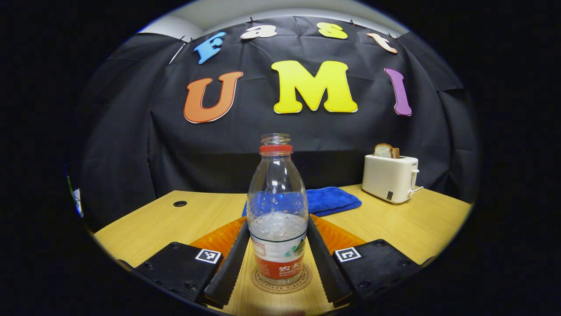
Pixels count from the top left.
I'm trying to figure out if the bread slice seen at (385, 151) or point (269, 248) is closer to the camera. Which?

point (269, 248)

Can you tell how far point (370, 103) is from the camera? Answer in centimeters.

47.0

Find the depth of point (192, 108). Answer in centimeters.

50.0

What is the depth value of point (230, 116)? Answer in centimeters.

49.4

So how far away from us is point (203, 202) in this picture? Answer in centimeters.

42.3

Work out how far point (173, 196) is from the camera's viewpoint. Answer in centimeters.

45.0

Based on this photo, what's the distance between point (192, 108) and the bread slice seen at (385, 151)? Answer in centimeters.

80.3

